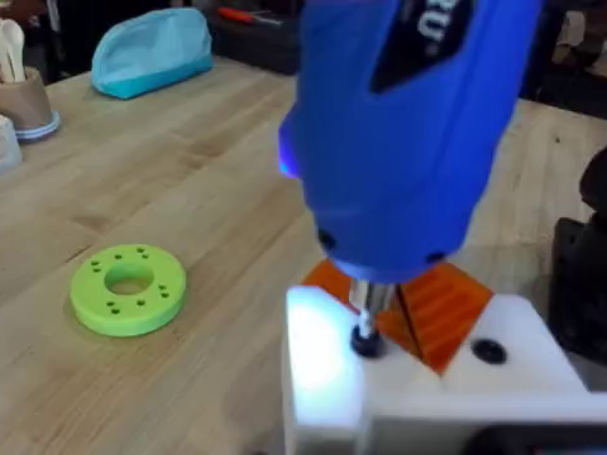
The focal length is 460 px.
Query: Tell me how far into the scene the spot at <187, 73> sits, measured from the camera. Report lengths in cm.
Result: That's 73.0 cm.
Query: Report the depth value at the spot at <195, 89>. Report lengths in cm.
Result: The camera is 71.3 cm from the spot at <195, 89>.
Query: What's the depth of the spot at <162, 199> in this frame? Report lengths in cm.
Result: I'd say 47.3 cm.
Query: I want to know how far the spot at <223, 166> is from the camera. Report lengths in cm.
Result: Its depth is about 54.3 cm.
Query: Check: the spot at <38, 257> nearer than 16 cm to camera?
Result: no
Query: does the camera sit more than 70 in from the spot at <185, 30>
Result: no
